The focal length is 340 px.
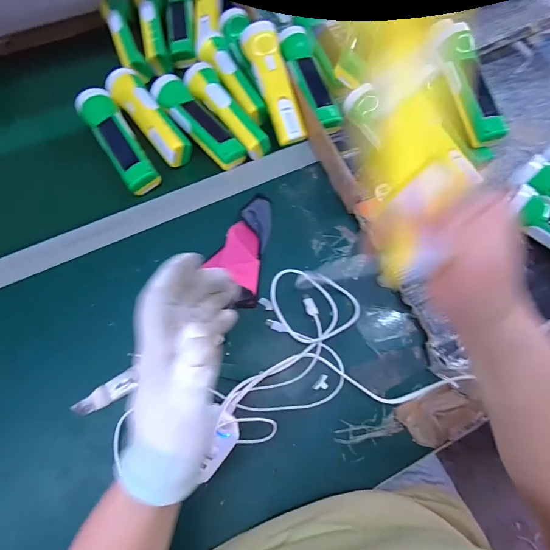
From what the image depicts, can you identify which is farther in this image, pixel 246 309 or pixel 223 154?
pixel 223 154

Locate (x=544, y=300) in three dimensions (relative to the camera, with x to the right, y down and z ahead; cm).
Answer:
(34.1, 3.3, 43.5)

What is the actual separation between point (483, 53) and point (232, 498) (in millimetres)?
751

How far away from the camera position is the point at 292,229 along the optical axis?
0.47 metres

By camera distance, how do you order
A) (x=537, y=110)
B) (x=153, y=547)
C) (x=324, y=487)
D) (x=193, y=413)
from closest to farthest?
(x=193, y=413)
(x=153, y=547)
(x=324, y=487)
(x=537, y=110)

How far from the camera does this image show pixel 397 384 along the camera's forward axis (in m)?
0.40

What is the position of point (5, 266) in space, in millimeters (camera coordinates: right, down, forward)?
(-346, -11, 441)

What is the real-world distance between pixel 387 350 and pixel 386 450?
0.359 ft

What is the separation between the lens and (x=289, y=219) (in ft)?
1.57

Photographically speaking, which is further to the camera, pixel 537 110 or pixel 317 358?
pixel 537 110

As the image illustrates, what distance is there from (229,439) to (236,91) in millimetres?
469

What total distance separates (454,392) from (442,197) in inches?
10.86

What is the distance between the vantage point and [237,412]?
37.0cm

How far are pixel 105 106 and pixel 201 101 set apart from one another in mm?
138

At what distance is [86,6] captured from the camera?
605 millimetres

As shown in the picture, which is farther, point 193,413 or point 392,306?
point 392,306

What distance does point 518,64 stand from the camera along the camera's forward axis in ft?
1.89

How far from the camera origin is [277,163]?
1.674ft

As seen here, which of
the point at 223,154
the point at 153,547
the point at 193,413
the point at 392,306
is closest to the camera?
the point at 193,413

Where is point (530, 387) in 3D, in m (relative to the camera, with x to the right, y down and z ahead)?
(0.183, 0.081, 0.246)

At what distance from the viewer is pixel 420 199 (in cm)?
20.6

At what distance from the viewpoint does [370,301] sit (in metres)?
0.44

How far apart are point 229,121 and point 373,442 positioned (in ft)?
1.50
